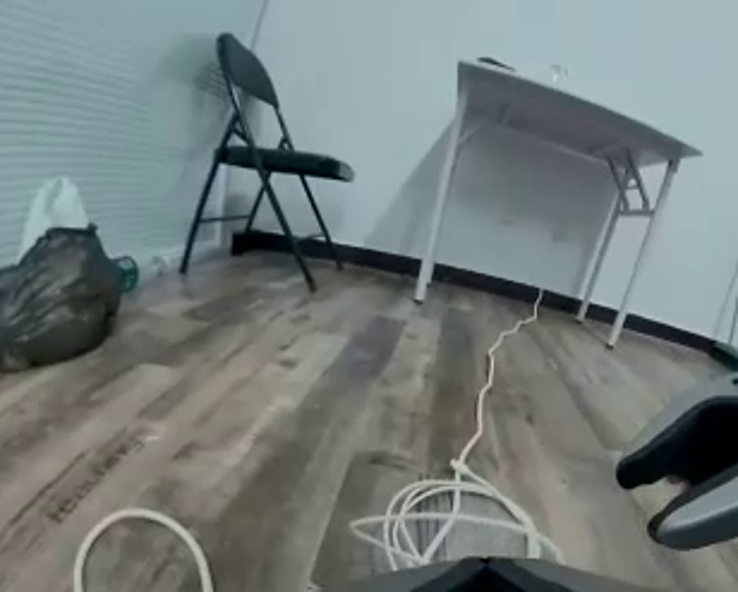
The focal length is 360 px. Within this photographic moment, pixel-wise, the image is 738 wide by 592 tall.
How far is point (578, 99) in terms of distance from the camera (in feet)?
3.07

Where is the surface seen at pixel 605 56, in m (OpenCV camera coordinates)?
(0.971, -1.179, 1.353)

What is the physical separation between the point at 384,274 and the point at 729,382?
1.58 meters

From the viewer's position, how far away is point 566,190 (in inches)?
60.24

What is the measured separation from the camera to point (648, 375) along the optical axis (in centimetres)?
90.9

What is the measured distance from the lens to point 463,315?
121.0 cm

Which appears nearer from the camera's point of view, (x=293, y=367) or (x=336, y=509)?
(x=336, y=509)

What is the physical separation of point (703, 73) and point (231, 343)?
227.8 centimetres

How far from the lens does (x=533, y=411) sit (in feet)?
1.97

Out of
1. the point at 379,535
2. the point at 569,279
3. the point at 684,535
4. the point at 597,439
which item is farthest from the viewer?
the point at 569,279

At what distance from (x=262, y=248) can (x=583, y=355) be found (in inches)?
61.35

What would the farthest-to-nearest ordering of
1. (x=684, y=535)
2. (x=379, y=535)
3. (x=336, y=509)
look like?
(x=336, y=509), (x=379, y=535), (x=684, y=535)

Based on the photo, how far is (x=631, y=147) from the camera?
1.09 meters

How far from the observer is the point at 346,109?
5.368 ft

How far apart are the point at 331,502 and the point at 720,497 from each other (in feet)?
1.16

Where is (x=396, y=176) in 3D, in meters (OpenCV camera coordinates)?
(0.109, -0.545, 1.679)

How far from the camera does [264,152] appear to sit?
119.8 centimetres

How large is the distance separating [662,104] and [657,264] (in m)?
0.81

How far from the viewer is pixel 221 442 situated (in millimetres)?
440

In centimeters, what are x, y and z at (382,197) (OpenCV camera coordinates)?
(5.0, -45.1, 171.4)

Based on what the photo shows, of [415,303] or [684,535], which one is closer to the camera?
[684,535]

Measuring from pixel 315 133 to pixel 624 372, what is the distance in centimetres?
159.4

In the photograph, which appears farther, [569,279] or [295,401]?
[569,279]
